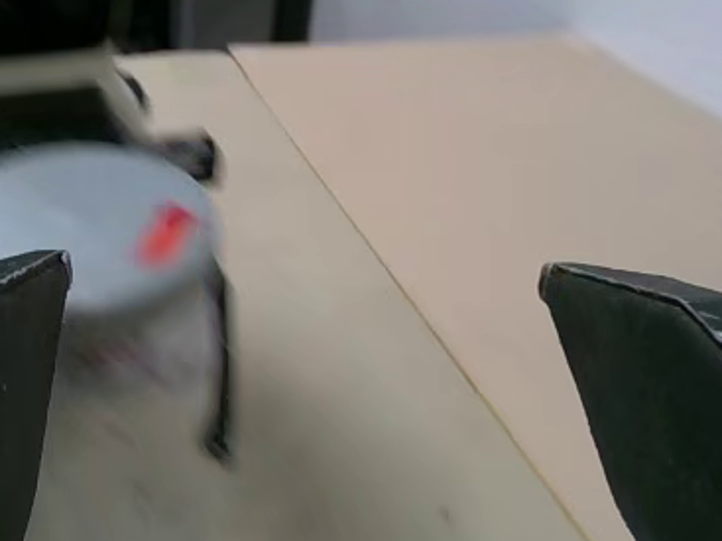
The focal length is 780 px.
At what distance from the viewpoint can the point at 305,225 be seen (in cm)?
50.0

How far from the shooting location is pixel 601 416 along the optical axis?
0.096 m

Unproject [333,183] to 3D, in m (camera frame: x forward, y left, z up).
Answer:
(0.540, 0.020, 0.060)

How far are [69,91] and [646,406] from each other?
15.0cm

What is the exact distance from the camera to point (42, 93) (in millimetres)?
177

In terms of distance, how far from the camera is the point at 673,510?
83mm

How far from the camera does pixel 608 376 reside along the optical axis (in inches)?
3.70

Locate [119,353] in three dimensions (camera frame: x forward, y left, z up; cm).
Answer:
(12.2, 3.9, -1.3)

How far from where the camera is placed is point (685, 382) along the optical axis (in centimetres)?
8.0

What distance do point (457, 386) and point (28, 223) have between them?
0.300 meters

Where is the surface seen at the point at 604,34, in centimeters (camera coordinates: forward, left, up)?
(80.8, -24.5, 24.0)

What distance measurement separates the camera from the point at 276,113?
2.032ft

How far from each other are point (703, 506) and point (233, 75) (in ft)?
2.138

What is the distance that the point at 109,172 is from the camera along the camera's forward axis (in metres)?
0.147

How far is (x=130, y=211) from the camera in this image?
5.40 inches

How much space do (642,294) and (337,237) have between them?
41.0 cm
